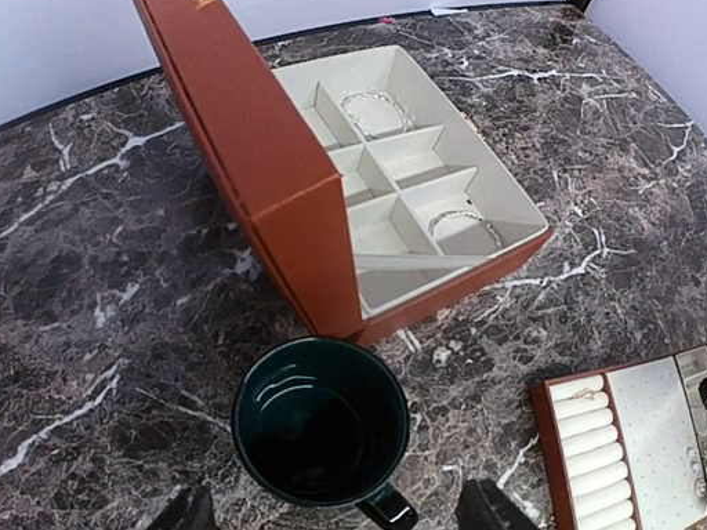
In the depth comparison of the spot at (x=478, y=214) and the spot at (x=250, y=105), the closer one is the spot at (x=250, y=105).
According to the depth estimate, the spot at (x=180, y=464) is 273mm from the camera.
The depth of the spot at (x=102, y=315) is 309mm.
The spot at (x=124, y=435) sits 274mm from the camera.
